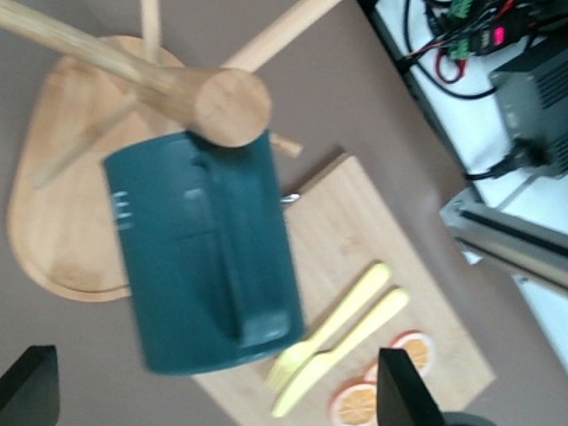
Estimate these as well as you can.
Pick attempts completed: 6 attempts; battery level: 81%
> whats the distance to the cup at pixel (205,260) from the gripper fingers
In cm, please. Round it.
About 5cm
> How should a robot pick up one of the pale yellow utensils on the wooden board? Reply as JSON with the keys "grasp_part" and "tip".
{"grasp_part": "handle", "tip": "Close the fingers across the narrow handle and avoid catching the other utensil beside it."}
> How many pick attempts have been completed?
6 attempts
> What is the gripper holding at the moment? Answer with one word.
Nothing
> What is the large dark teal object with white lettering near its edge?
It is a mug.
